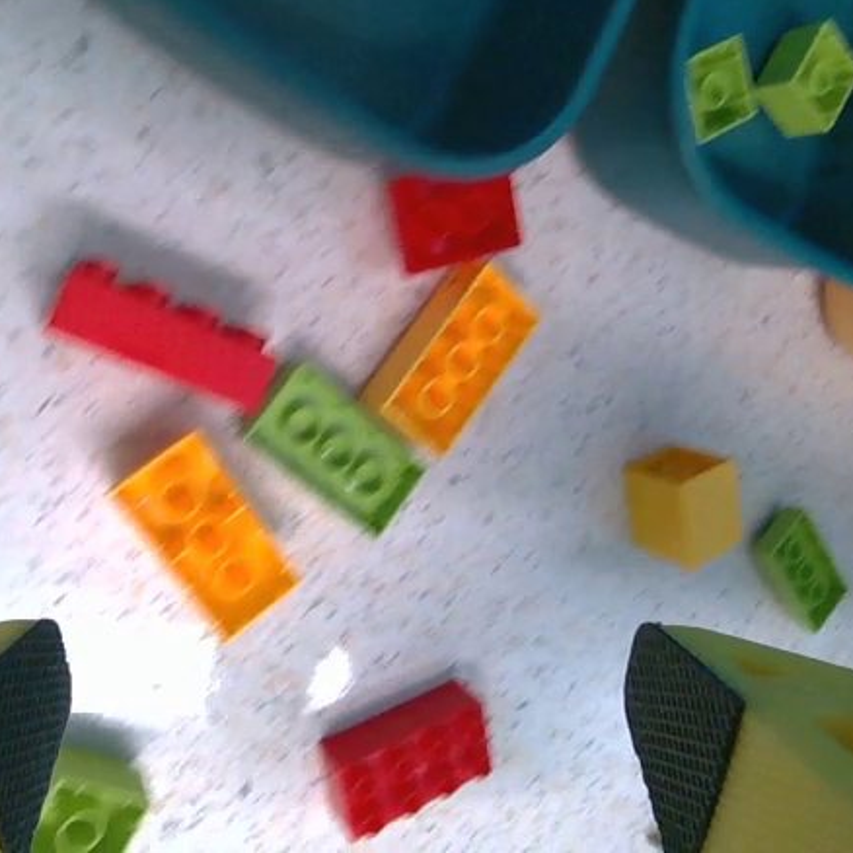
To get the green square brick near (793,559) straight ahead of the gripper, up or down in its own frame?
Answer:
down
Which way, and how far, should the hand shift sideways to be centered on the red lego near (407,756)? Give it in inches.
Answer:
0.9 in to the right
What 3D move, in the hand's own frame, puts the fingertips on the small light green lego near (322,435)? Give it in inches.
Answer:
0.4 in to the left, 2.4 in down and 6.1 in forward
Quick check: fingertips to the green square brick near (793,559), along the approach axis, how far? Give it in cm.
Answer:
22.8 cm
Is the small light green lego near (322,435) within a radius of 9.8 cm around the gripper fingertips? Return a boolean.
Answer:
false
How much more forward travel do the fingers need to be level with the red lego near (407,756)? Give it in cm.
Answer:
11.9 cm
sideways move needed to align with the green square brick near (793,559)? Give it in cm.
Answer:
22.0 cm to the right
